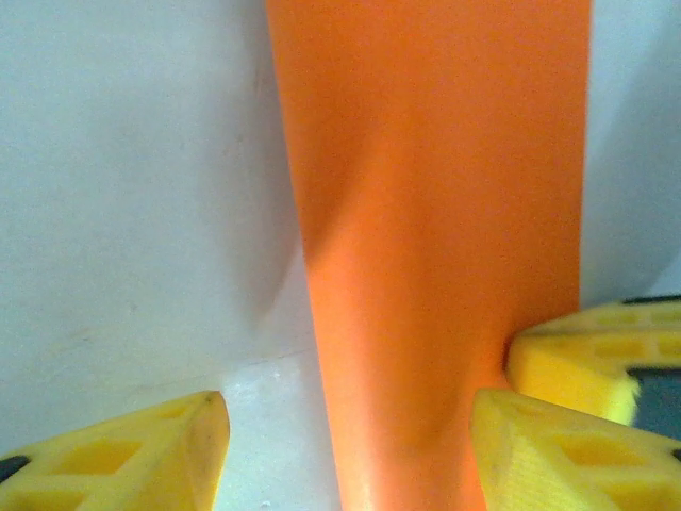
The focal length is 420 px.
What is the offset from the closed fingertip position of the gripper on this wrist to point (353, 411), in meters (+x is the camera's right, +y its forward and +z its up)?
(0.002, 0.015, -0.006)

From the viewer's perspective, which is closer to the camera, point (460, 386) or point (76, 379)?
point (76, 379)

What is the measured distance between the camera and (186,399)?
85 mm

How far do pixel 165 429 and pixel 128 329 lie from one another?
27 mm

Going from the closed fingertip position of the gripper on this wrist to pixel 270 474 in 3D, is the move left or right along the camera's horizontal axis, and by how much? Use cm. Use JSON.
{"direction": "left", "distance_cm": 2.0}

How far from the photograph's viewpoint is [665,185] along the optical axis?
0.133 meters

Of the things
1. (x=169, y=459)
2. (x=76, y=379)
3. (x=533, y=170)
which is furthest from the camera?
(x=533, y=170)

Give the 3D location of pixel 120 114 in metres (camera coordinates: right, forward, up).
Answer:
(-0.042, 0.079, 0.027)

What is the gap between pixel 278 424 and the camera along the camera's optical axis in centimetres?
10.7

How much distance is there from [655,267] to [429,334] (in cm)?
9.3

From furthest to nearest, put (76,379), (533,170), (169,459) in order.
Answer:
(533,170)
(76,379)
(169,459)

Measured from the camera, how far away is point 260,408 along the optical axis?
0.343 ft

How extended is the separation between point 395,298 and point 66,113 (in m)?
0.077

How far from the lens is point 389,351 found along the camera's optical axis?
0.341 ft

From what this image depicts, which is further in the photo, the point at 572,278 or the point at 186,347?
the point at 572,278

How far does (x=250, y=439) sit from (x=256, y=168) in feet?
0.221

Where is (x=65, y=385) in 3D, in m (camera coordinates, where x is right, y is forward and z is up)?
(-0.058, 0.088, -0.028)

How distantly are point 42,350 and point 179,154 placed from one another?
0.049m

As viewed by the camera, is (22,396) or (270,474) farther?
(270,474)

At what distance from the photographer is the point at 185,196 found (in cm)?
8.6

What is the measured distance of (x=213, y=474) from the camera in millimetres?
86

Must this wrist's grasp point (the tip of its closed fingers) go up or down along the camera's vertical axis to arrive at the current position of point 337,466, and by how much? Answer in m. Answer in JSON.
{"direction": "down", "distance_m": 0.024}

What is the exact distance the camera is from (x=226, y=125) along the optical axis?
0.281 feet

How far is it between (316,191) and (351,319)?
0.032 m

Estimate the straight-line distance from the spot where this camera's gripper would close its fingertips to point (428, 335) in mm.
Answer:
28

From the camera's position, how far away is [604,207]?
12.6 centimetres

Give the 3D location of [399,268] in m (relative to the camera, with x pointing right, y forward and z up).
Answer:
(0.014, 0.099, -0.003)
